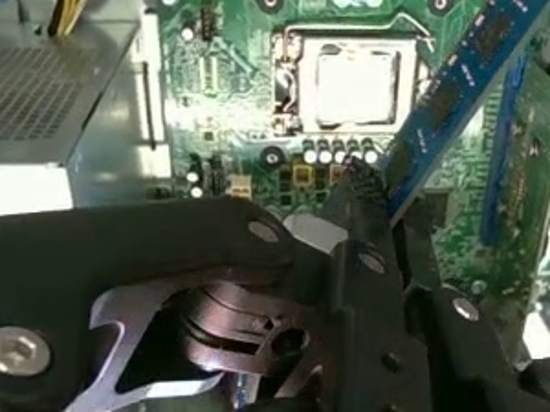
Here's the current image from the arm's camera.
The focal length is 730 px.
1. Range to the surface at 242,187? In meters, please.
0.355
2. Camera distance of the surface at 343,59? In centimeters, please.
33.0
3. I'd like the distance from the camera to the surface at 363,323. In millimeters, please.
97
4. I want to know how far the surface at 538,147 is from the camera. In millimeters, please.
303
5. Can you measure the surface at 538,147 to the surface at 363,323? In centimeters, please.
23.2
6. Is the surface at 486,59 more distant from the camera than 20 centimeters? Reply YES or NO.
NO
